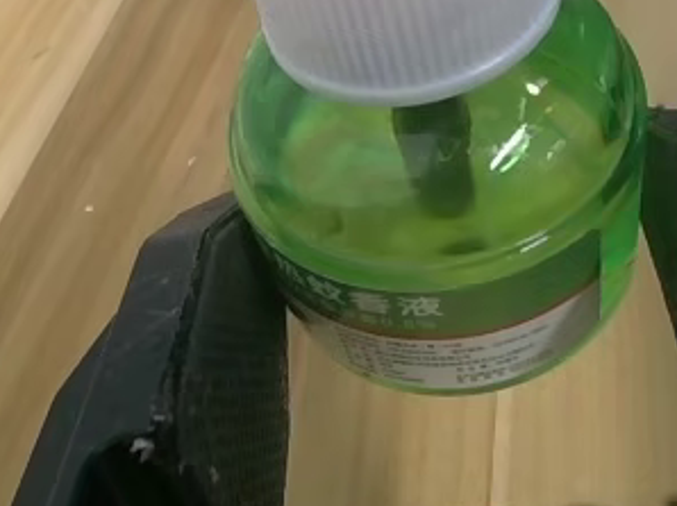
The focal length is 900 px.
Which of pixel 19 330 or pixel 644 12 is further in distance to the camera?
pixel 644 12

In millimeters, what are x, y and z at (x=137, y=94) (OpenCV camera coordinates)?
(-58, -46, 259)

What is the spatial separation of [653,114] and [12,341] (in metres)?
0.164

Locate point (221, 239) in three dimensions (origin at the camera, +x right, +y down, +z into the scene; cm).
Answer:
(-1.1, -0.1, 8.6)

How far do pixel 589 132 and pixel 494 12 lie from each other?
0.064 ft

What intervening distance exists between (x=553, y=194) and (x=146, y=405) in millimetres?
38

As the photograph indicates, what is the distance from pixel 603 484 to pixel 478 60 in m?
0.140

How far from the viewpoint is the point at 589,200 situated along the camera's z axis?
3.15 inches

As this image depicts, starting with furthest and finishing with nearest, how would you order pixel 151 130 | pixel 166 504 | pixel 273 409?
pixel 151 130
pixel 273 409
pixel 166 504

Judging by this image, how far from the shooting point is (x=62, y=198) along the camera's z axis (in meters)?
0.234

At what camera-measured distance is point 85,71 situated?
0.263 metres

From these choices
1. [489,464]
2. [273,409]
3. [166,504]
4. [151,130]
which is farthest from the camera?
[151,130]

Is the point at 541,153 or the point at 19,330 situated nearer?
the point at 541,153

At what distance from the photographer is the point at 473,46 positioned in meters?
0.067

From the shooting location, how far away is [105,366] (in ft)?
0.237

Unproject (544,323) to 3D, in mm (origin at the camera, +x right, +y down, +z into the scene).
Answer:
(20, 7, 86)

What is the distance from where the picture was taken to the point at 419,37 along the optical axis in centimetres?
6.5

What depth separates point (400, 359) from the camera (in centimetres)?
8.9

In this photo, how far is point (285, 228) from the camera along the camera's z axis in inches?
3.26

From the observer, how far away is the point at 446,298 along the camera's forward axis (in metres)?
0.081

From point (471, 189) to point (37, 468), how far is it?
40 millimetres

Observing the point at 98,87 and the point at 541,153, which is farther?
the point at 98,87
